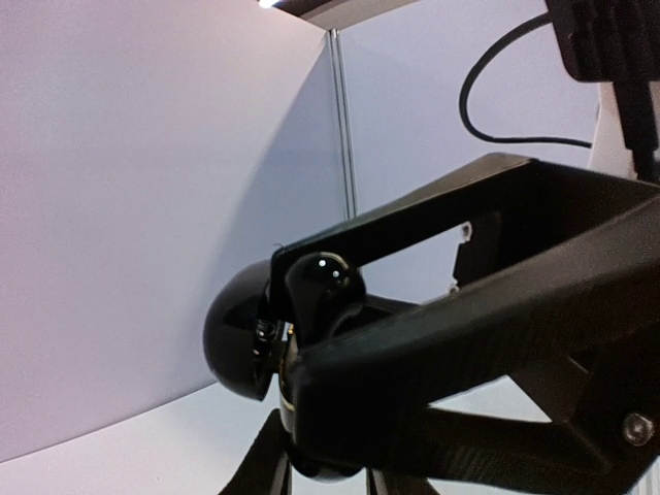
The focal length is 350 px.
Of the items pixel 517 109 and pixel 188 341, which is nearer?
pixel 188 341

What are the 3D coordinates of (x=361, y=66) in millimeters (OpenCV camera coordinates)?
(105, -539, 988)

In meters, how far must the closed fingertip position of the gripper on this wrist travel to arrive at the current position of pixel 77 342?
0.612

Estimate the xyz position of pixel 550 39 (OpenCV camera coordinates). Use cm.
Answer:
(53.5, -48.6, 63.2)

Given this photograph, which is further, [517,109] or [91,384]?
[517,109]

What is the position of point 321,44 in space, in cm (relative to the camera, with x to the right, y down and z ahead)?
(-1.9, -61.2, 97.7)

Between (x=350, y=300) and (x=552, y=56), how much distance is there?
0.902 metres

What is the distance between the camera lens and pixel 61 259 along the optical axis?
1.576 ft

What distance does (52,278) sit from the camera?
466mm

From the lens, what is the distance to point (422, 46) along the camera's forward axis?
2.792 feet

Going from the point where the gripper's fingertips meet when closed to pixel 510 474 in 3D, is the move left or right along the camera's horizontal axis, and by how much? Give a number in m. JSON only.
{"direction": "right", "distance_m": 0.033}

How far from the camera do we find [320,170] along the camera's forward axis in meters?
0.993

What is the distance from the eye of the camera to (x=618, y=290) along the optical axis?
34 millimetres

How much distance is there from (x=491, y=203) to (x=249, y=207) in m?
0.754

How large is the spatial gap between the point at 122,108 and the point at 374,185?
0.717 metres

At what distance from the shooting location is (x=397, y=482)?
59 millimetres

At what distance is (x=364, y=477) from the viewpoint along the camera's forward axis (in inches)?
16.05

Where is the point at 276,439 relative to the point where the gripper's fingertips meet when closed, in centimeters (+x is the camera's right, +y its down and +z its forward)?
(-1.2, -0.5, -1.8)

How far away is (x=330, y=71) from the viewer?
101.7 cm

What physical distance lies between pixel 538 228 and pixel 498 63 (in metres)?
0.865

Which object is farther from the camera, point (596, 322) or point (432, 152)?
point (432, 152)

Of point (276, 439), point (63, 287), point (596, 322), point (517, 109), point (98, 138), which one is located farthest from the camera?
point (517, 109)

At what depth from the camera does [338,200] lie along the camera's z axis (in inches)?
41.74

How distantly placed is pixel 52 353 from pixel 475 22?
1182mm

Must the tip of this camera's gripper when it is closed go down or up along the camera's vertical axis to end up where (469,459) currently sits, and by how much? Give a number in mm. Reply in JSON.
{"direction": "up", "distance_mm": 17}

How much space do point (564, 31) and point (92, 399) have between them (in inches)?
29.59

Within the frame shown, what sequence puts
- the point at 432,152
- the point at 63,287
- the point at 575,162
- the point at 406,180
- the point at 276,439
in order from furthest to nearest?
1. the point at 406,180
2. the point at 432,152
3. the point at 575,162
4. the point at 63,287
5. the point at 276,439
